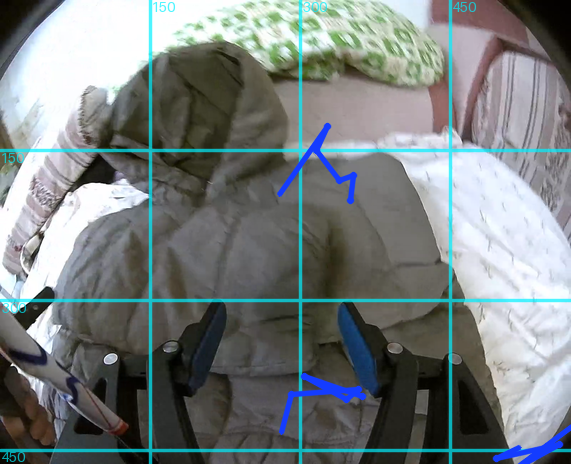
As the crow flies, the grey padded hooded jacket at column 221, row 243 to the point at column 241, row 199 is 9 cm.
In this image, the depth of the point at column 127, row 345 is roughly 14 cm.
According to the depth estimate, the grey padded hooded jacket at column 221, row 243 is 17 cm from the camera.
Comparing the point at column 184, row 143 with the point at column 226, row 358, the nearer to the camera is the point at column 226, row 358.
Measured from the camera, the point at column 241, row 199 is 25 cm away.
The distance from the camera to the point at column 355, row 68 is 29 cm.
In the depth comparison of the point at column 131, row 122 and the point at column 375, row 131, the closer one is the point at column 131, row 122.
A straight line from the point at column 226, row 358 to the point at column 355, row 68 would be 47 cm long.
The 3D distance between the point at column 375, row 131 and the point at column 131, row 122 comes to 42 cm.
